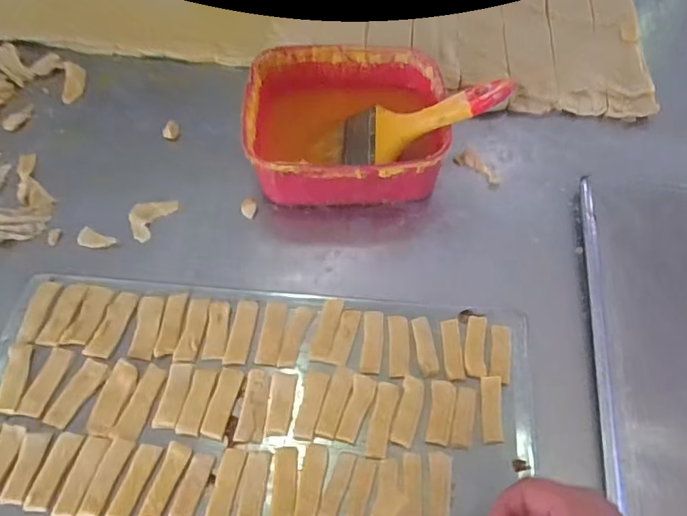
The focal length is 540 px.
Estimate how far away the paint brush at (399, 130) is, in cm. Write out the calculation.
Edge pixels: (341, 130), (511, 95)
Physical span parallel to the image plane ≈ 16.7 cm
Apparent span = √((511 − 341)² + (130 − 95)²) = 174 px
Distance = focal length × physical span / apparent span = 540 × 16.7 / 174 = 51.8 cm
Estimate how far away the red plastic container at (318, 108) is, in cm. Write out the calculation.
Edge pixels: (240, 129), (452, 129)
Physical span parallel to the image plane ≈ 22.0 cm
Apparent span = 452 − 240 = 212 px
Distance = focal length × physical span / apparent span = 540 × 22.0 / 212 = 56.0 cm
